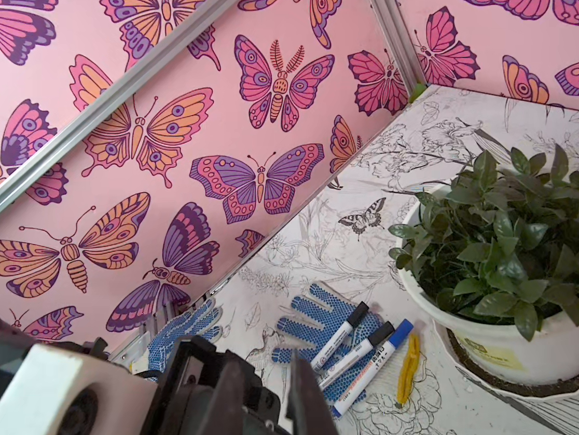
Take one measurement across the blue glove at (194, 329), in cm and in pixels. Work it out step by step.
Actual size ≈ 17.0 cm
Opposite edges: (149, 356), (221, 314)
Apparent size = √((221 - 149)² + (356 - 314)²) = 83 px
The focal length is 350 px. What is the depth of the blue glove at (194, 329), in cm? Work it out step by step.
Distance = focal length × actual size / apparent size = 350 × 17.0 / 83 = 71.7 cm
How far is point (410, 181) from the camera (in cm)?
60.1
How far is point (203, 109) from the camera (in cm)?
66.9
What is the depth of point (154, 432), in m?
0.157
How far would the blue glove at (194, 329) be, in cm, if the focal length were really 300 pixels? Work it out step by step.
Distance = focal length × actual size / apparent size = 300 × 17.0 / 83 = 61.4 cm
